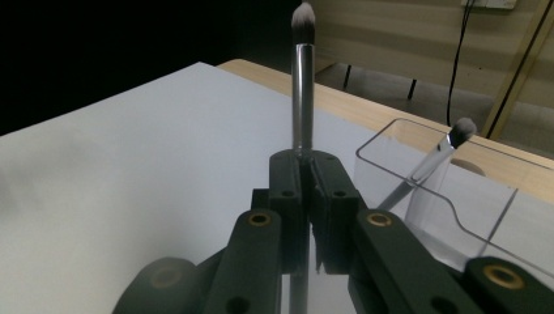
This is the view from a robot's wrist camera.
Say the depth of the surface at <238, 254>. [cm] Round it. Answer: 6 cm, roughly.
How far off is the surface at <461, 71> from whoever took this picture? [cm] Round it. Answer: About 124 cm from the camera.
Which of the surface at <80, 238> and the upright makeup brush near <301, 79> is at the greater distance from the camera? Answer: The farther one is the surface at <80, 238>.
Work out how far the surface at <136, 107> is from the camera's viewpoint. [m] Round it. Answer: 0.49 m.
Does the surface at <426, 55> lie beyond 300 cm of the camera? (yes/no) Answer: no
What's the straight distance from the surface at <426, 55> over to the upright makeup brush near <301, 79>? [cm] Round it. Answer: My estimate is 146 cm.
